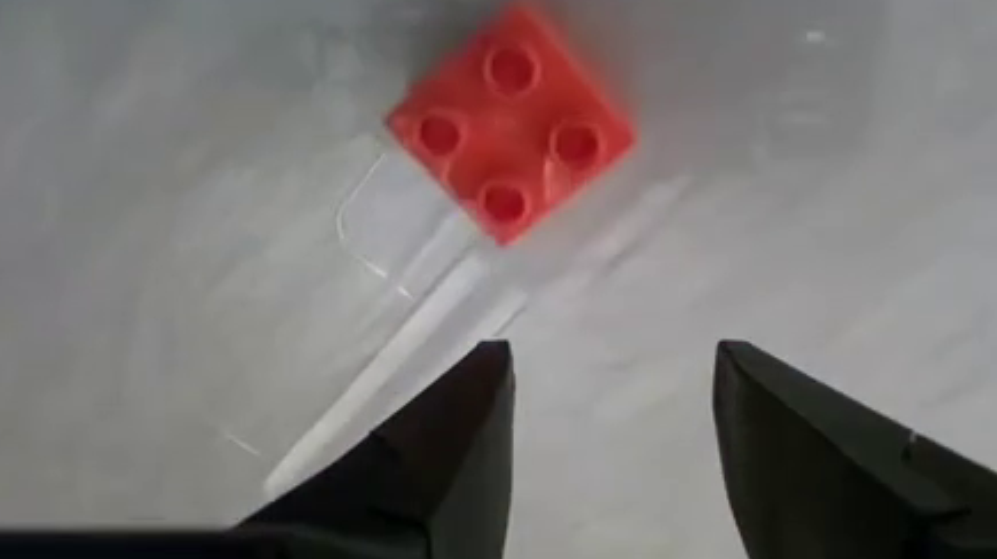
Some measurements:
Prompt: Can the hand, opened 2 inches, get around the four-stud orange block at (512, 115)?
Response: yes

